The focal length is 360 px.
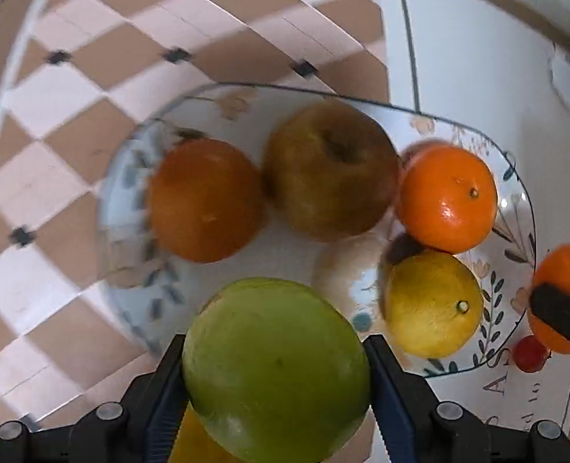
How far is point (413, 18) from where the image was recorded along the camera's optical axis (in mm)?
243

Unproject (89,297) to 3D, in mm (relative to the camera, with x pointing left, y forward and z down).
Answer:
(111, 178, 37)

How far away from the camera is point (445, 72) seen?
244mm

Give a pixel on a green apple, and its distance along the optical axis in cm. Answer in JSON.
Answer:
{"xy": [273, 369], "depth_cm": 8.3}

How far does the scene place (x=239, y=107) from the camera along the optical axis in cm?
18.4

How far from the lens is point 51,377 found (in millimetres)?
167

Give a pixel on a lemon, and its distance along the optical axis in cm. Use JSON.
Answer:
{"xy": [434, 302], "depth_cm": 15.9}

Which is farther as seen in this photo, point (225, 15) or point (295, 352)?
point (225, 15)

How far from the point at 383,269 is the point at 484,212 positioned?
7.0cm

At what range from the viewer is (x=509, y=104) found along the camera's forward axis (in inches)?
10.19

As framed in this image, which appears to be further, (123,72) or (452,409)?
(123,72)

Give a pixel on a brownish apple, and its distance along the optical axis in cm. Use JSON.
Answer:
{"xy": [328, 168], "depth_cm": 14.5}

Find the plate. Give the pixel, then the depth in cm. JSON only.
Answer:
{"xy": [514, 252], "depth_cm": 22.1}

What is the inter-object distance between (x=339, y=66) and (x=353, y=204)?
0.12m

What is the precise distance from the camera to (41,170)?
0.579 feet

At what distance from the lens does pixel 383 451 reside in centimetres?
20.8

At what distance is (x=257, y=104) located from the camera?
0.606 ft

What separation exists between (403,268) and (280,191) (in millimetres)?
78

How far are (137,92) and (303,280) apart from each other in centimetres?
15.0

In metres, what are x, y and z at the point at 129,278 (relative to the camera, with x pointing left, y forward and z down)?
(0.077, 0.164, 0.023)

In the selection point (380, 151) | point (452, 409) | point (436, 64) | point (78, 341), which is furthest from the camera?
point (436, 64)
